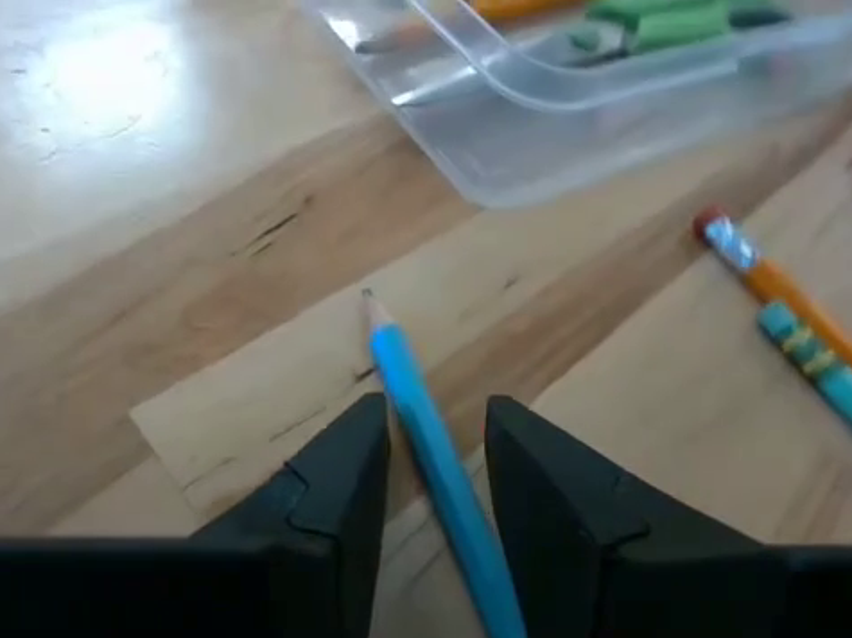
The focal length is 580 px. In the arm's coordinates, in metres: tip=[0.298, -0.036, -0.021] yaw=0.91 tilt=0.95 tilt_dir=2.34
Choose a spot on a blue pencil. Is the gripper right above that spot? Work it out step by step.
Blue pencil: at (474, 542)
Where the gripper would land: (441, 426)
Offset right in the image ≈ 0.001 m
Offset up in the image ≈ -0.023 m
Image right, in the arm's axes = (cos(yaw), sin(yaw)) = (cos(0.91), sin(0.91)) = (0.614, 0.790)
Image up, in the arm's axes = (-sin(yaw), cos(yaw)) = (-0.790, 0.614)
Move = offset right · image right + offset up · image up = 0.001 · (0.614, 0.790) + (-0.023) · (-0.790, 0.614) = (0.019, -0.013) m
Target = tip + move = (0.298, -0.036) + (0.019, -0.013) = (0.317, -0.049) m
Distance to move = √(0.019² + (-0.013)²) = 0.023 m
Lined up (within 0.02 m)? 0.023 ≥ 0.02, so no
